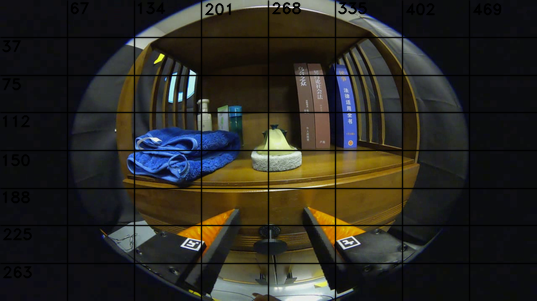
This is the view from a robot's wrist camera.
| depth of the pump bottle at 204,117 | 13.8 in |
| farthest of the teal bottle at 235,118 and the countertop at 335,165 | The teal bottle |
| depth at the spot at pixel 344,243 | 2.3 in |
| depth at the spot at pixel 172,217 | 5.2 in |
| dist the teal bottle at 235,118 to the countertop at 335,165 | 11.4 in |
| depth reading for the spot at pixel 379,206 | 5.3 in |
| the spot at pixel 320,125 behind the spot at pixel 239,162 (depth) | 3.4 in |
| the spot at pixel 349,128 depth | 11.7 in |
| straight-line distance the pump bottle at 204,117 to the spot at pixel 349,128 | 15.5 in |
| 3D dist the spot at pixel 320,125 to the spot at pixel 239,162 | 8.6 in |
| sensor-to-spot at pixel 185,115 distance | 14.0 in |
